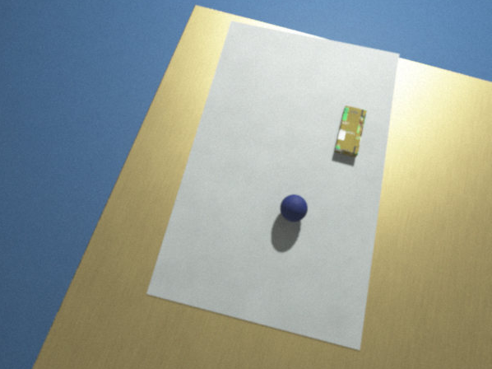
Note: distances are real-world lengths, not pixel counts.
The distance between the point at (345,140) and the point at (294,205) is 0.146 m.
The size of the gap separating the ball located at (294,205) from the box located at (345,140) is 0.101 m.
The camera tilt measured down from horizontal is 70°.
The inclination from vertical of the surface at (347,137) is 90°.
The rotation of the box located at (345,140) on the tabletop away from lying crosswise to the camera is 74°.
